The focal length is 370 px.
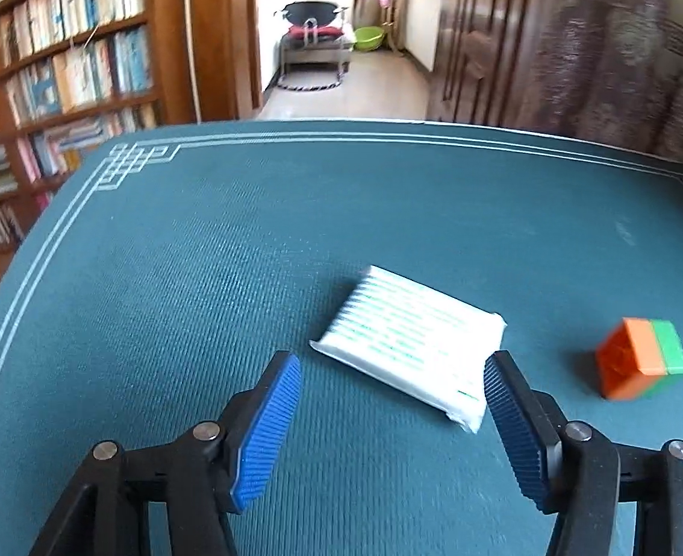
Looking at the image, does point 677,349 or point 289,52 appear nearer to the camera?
point 677,349

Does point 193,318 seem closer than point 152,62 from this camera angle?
Yes

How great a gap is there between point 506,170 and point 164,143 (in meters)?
0.309

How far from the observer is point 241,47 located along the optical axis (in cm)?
112.2

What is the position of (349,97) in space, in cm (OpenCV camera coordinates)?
(3.2, -131.2, 248.6)

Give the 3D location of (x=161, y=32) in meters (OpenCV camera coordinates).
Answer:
(-0.550, -0.688, 0.803)

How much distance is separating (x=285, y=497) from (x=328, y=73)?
3332 millimetres

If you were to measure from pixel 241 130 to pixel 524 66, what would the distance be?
396 millimetres

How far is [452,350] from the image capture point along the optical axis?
0.152 m

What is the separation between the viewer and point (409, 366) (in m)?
0.148

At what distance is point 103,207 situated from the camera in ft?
0.811

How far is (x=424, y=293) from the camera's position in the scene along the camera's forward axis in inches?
6.66

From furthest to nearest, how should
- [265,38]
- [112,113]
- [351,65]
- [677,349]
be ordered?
[351,65] → [265,38] → [112,113] → [677,349]

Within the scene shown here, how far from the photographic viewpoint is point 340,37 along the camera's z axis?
8.488 feet

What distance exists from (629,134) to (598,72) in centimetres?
9.0

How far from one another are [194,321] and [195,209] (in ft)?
0.304

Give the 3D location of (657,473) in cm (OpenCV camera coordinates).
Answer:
(6.8, 4.6, 5.1)

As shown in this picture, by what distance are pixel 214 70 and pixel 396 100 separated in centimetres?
174.0

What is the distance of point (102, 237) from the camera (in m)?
0.225

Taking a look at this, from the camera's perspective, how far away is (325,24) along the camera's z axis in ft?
7.940

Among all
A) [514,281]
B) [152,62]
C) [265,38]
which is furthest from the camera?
[265,38]

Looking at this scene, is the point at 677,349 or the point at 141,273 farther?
the point at 141,273

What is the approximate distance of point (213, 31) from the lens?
37.99 inches
